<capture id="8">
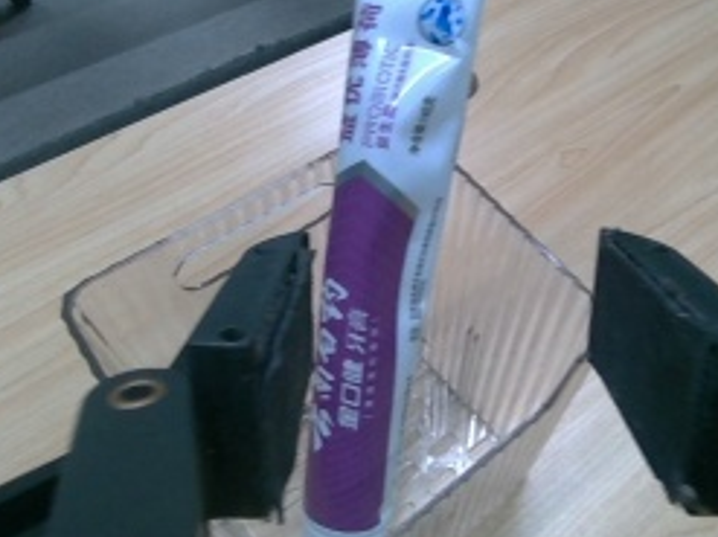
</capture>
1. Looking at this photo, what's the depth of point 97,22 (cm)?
161.9 cm.
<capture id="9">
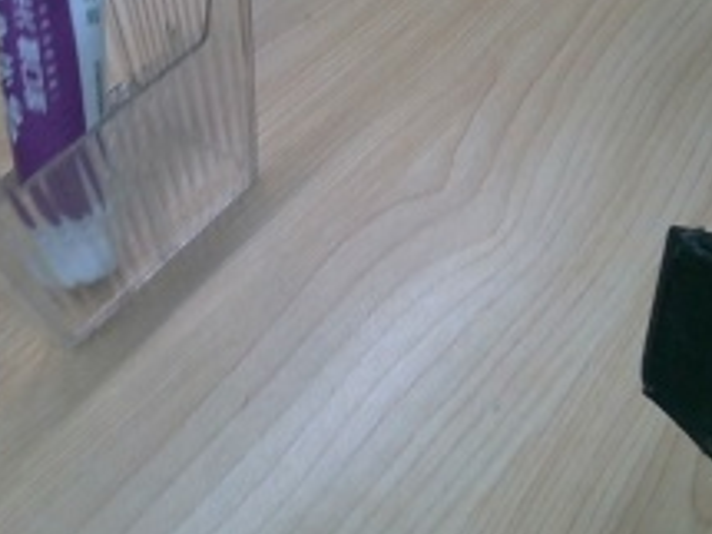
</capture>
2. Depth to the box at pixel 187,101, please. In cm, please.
19.7 cm.
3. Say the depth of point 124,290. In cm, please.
23.5 cm.
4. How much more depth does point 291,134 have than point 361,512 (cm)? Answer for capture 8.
17.1 cm.
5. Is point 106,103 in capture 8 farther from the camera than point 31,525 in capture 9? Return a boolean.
True
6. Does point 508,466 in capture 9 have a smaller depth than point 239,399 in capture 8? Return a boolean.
False
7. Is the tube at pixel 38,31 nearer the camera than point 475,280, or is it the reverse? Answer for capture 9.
The tube at pixel 38,31.
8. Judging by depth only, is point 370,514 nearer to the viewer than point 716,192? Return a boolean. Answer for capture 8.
True
